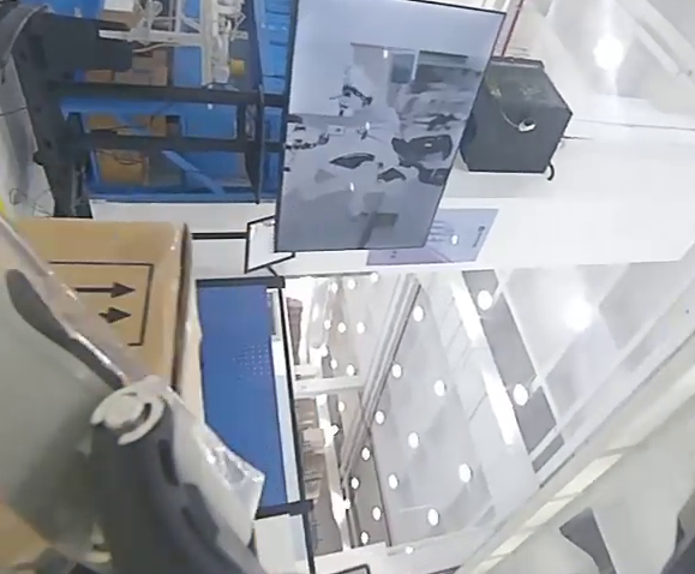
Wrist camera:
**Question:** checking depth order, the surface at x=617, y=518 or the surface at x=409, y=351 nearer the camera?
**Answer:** the surface at x=617, y=518

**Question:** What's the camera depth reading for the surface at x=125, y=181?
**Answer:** 319 centimetres

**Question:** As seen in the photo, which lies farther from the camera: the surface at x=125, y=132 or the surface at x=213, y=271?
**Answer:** the surface at x=213, y=271

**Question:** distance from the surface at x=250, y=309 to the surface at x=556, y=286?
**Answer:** 297 centimetres

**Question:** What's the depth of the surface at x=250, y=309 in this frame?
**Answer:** 396 centimetres

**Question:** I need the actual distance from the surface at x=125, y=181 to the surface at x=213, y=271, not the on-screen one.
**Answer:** 90 centimetres

